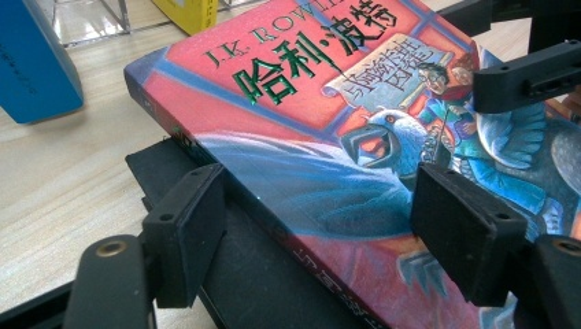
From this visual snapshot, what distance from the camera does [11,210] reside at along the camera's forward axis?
12.6cm

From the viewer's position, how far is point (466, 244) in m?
0.068

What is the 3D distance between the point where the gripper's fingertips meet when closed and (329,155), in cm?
1.2

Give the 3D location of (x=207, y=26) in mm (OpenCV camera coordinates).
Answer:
(-55, -92, 197)

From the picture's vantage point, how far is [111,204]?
5.43 inches

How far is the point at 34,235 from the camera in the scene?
0.124 m

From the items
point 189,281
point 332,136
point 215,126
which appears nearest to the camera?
point 189,281

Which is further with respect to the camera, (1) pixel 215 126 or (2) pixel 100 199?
(2) pixel 100 199

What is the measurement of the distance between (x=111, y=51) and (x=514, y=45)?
405mm

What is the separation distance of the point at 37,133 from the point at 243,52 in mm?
113

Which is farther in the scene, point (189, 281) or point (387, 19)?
point (387, 19)

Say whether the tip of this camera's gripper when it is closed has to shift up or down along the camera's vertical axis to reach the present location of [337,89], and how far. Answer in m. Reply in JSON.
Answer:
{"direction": "up", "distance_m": 0.041}

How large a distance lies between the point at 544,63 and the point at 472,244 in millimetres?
111

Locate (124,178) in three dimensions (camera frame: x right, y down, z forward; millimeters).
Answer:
(-82, 7, 146)

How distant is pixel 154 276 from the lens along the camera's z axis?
61 mm

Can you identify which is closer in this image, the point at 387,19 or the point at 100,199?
the point at 100,199

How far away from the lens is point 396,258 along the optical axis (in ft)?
0.288

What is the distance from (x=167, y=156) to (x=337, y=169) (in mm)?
65

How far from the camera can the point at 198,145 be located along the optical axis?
94 millimetres

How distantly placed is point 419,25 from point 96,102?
0.623ft

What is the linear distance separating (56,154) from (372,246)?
151 mm

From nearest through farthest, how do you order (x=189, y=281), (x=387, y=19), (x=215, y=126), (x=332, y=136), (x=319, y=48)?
(x=189, y=281) → (x=215, y=126) → (x=332, y=136) → (x=319, y=48) → (x=387, y=19)

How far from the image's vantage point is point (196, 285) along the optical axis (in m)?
0.071

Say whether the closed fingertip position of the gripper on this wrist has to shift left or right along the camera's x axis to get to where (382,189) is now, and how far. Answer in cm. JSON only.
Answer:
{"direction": "right", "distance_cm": 2.4}

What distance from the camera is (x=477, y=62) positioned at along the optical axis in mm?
168

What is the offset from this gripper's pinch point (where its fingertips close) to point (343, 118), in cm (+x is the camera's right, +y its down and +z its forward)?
(1.3, -2.7, 1.2)

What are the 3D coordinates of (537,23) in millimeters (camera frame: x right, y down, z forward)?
(149, -85, 178)
